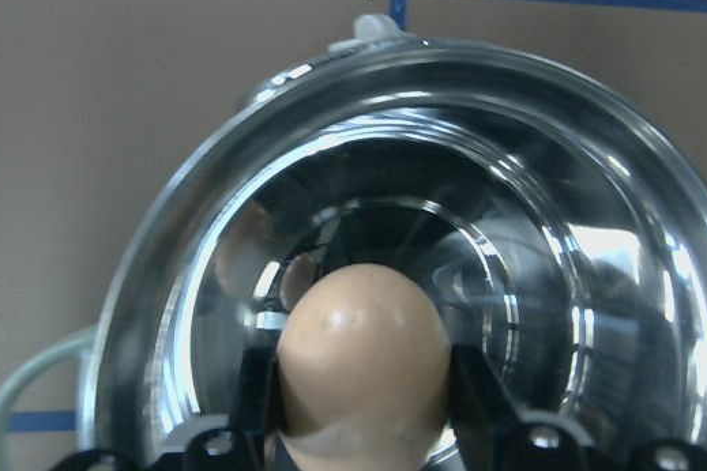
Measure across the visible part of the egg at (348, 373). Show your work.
Physical span ≈ 4.1 cm
Edge pixels: (278, 373), (447, 373)
Apparent span = 447 − 278 = 169 px
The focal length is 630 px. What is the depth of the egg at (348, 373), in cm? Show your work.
Distance from the camera = focal length × physical span / apparent span = 630 × 4.1 / 169 = 15.3 cm
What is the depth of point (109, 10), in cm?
33.8
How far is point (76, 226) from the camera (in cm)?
32.9
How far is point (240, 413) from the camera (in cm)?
12.5
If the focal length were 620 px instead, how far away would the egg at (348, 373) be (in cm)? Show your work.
Distance from the camera = focal length × physical span / apparent span = 620 × 4.1 / 169 = 15.0 cm
